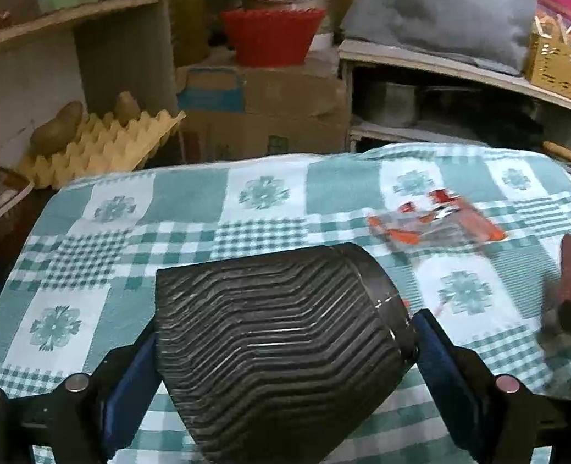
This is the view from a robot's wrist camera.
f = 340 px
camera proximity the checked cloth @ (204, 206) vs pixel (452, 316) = pixel (452, 316)
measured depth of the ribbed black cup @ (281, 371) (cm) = 8.7
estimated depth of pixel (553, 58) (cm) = 53.3
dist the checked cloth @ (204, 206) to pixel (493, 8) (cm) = 78.2
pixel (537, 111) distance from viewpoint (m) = 0.738
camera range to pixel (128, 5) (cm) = 44.9
